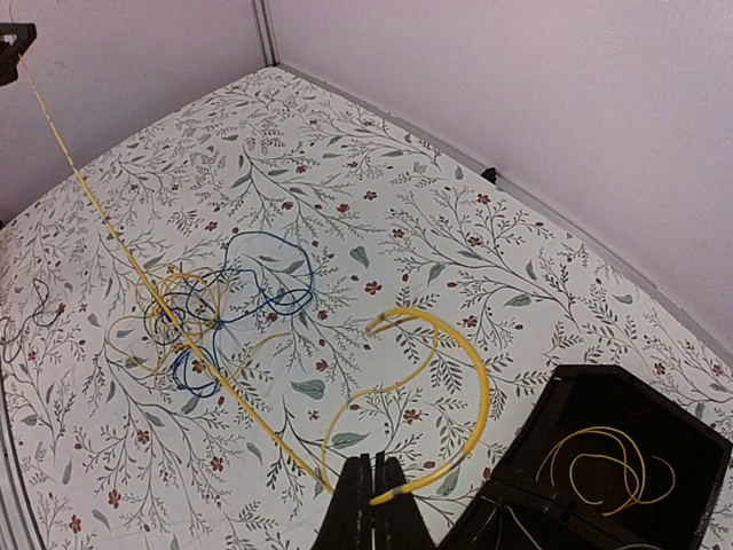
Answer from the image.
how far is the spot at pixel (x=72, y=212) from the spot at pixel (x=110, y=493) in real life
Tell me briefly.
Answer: About 48.4 cm apart.
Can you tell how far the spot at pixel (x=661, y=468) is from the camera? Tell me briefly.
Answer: About 25.2 cm from the camera.
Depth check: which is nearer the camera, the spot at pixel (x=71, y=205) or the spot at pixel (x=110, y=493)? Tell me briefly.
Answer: The spot at pixel (x=110, y=493), it seems.
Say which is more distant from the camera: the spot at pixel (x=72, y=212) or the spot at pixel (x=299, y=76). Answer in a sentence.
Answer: The spot at pixel (x=299, y=76) is farther.
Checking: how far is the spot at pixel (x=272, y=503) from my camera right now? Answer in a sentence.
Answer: It's roughly 28.7 cm from the lens.
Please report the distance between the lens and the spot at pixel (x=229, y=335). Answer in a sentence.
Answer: The camera is 38.8 cm from the spot at pixel (x=229, y=335).
